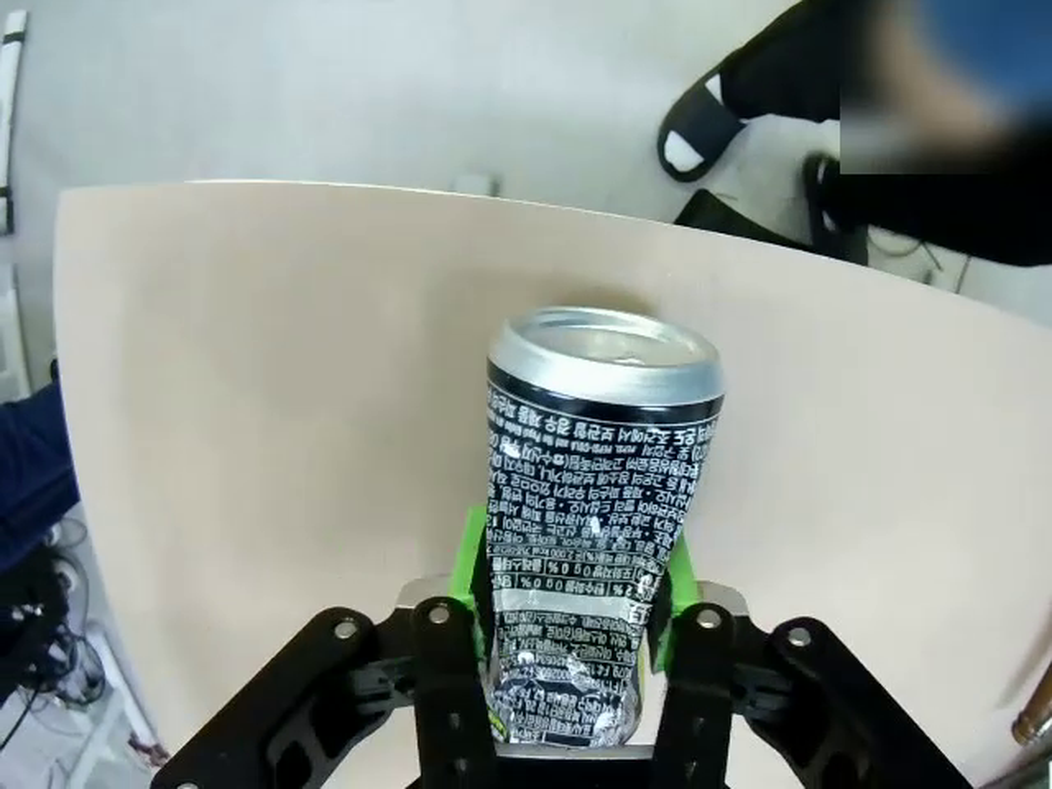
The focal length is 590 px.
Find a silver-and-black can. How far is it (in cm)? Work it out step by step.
Pixel: (600, 493)
Opposite edges: (487, 524), (680, 530)
Size in pixels = √((680 − 487)² + (530 − 524)²) = 193 px
True size ≈ 3.9 cm
Depth = focal length × true size ÷ size in pixels = 590 × 3.9 ÷ 193 = 11.9 cm
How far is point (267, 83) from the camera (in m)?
0.754
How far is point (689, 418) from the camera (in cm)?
10.3
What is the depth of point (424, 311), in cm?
13.2
